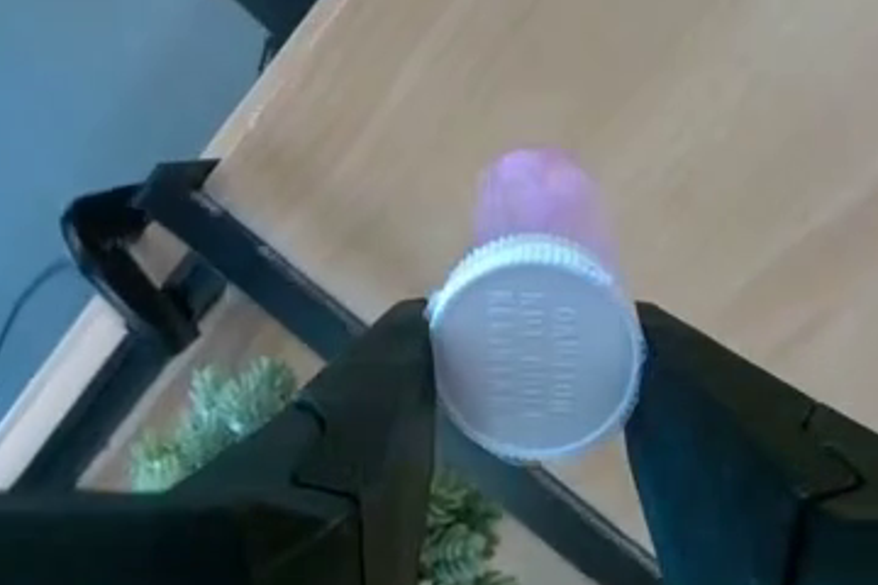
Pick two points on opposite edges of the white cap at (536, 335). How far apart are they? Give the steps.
Real size ≈ 2.7 cm
Opposite edges: (524, 236), (551, 456)
Apparent size = √((551 − 524)² + (456 − 236)²) = 222 px
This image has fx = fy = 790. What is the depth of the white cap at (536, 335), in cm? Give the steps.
Distance = focal length × real size / apparent size = 790 × 2.7 / 222 = 9.6 cm
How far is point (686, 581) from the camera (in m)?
0.081
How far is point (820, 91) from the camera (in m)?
0.191
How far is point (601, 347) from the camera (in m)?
0.090
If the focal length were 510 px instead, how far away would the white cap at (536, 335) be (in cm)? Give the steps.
Distance = focal length × real size / apparent size = 510 × 2.7 / 222 = 6.2 cm
